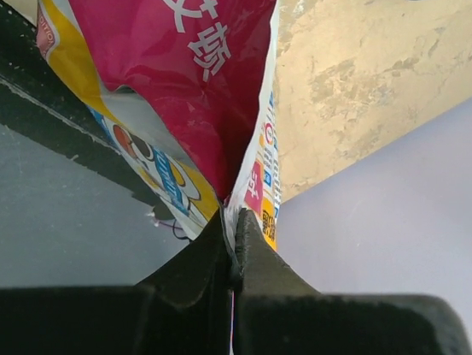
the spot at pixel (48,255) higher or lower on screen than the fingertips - lower
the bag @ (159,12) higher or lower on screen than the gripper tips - higher
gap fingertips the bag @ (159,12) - 8.5 centimeters
